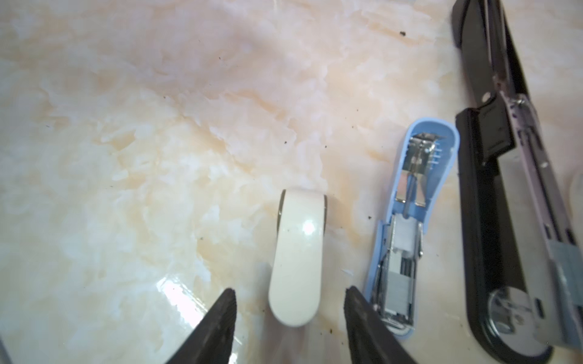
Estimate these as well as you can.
Is the long black stapler @ (523, 258) positioned less than 26 centimetres from the arm's fingertips? True or false?
True

The freed pale-blue plastic stapler @ (430, 144): offset from the fingertips, in the hand frame in centimetres?
Right: 8.2 centimetres, up: 5.3 centimetres and forward: 5.1 centimetres

